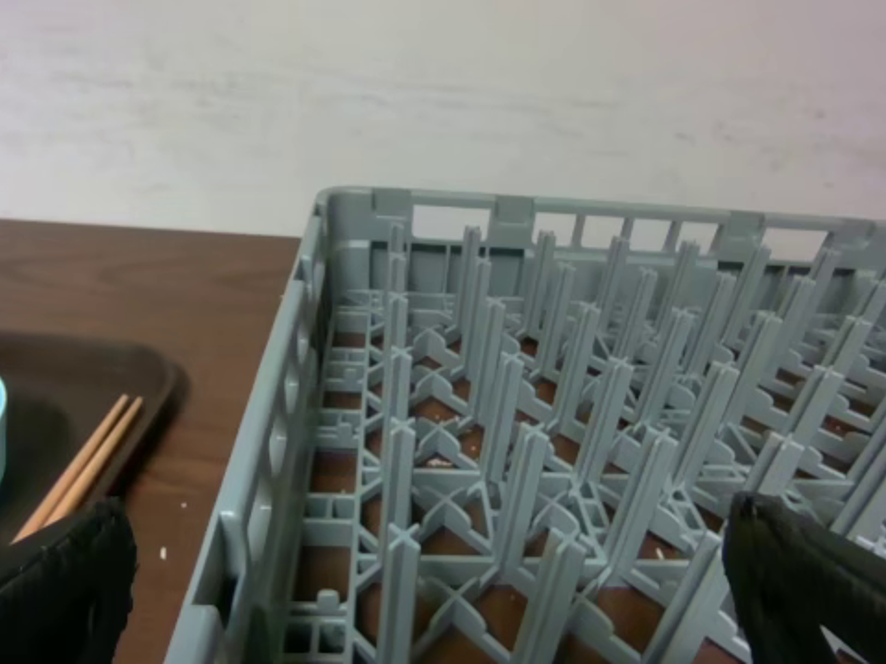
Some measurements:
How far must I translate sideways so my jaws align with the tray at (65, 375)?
Should be 22.9 cm left.

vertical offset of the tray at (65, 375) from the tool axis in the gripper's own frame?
It's 11.6 cm down in the gripper's frame.

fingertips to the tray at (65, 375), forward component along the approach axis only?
26.5 cm from the fingertips.

